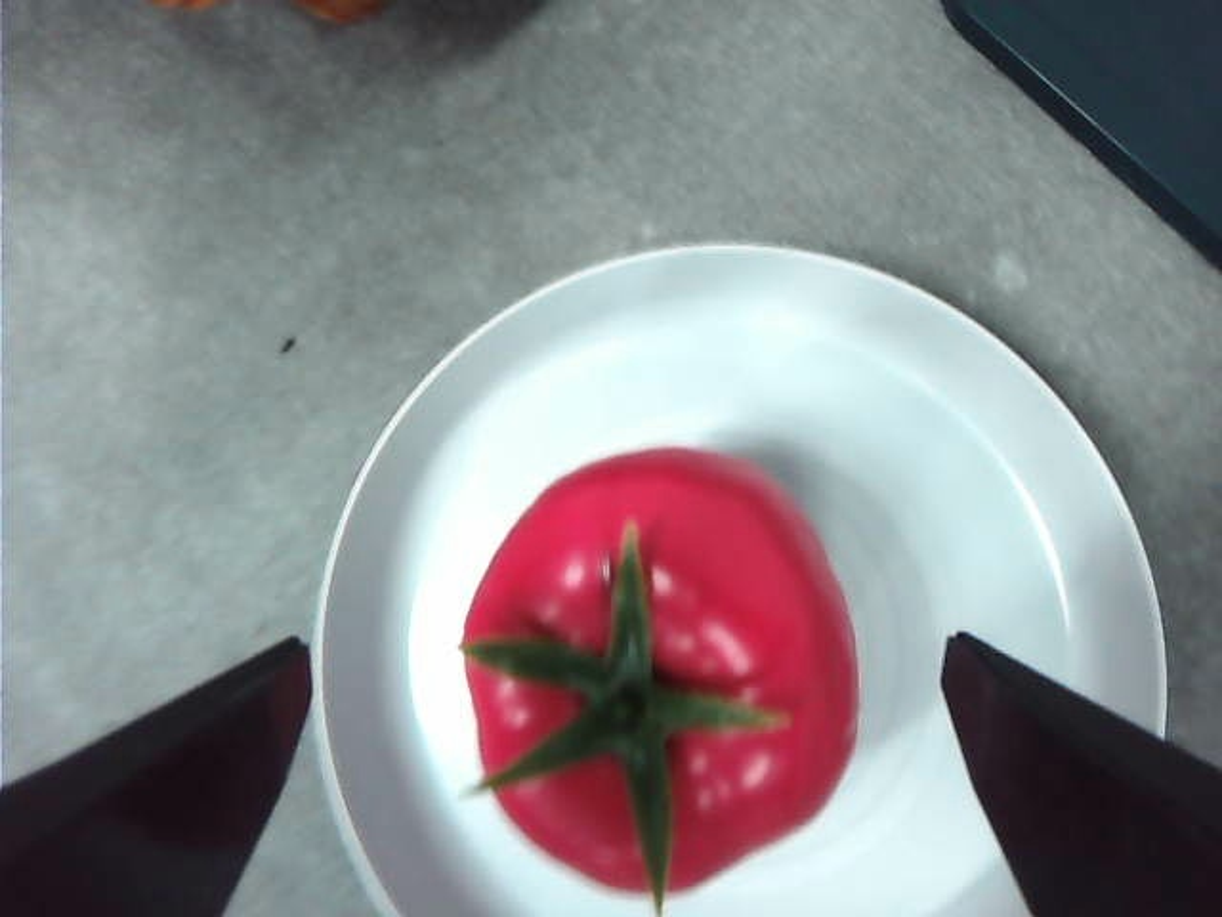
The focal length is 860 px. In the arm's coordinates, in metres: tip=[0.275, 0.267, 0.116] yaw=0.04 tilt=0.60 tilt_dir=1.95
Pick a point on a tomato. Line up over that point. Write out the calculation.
Tomato: at (663, 669)
Going straight down, the gripper lands at: (654, 658)
Offset right in the picture ≈ 0.001 m
Offset up in the picture ≈ -0.002 m
Picture right, in the arm's axes = (cos(yaw), sin(yaw)) = (cos(0.04), sin(0.04)) = (0.999, 0.040)
Picture up, in the arm's axes = (-sin(yaw), cos(yaw)) = (-0.040, 0.999)
Move = offset right * picture right + offset up * picture up = 0.001 * (0.999, 0.040) + (-0.002) * (-0.040, 0.999) = (0.001, -0.002) m
Goal = tip + move = (0.275, 0.267) + (0.001, -0.002) = (0.276, 0.265) m
Length of the move = sqrt(0.001^2 + (-0.002)^2) = 0.002 m
Lined up before moving (within 0.02 m)? 0.002 < 0.02, so yes
